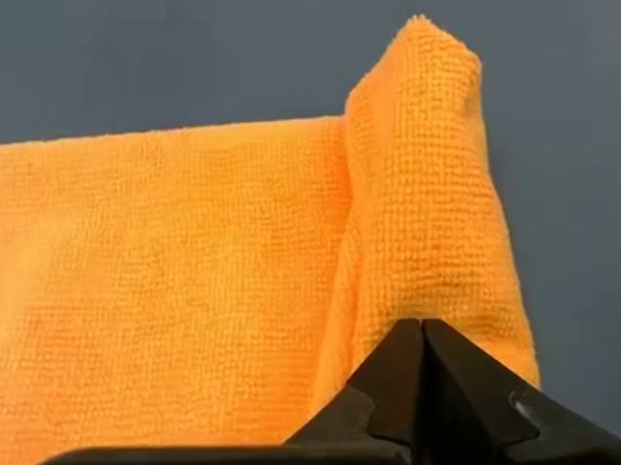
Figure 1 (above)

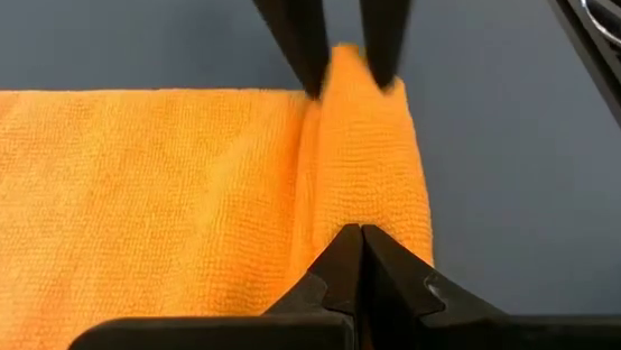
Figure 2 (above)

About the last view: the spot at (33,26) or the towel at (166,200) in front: towel at (166,200)
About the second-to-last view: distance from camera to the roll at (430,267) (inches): 4.0
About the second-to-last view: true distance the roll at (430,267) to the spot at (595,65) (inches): 4.7
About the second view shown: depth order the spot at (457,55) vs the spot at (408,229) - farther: spot at (457,55)
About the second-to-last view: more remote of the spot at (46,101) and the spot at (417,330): spot at (46,101)
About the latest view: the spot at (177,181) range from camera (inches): 4.7
